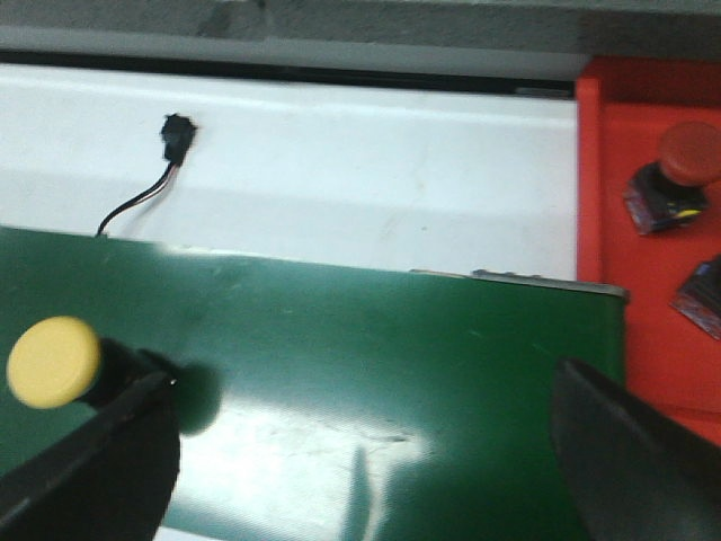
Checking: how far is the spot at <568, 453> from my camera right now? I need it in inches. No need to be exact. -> 4 inches.
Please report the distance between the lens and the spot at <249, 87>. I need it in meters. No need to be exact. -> About 0.45 meters.
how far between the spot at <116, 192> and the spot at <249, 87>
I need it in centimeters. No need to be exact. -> Around 13 centimeters, point to point.
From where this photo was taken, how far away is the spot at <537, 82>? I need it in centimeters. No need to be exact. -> It's about 41 centimeters away.
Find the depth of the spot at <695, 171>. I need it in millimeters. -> I'd say 293 millimeters.
